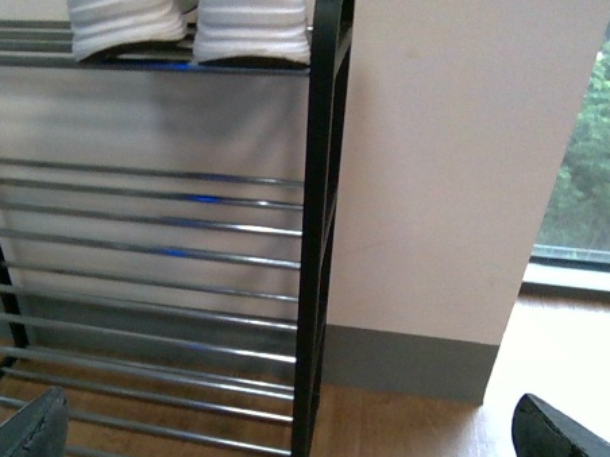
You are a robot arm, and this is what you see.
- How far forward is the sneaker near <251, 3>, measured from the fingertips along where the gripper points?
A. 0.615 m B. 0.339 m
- B.
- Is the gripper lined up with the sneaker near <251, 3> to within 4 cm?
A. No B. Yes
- A.
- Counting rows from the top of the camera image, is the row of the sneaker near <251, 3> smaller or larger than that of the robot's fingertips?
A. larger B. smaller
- B.
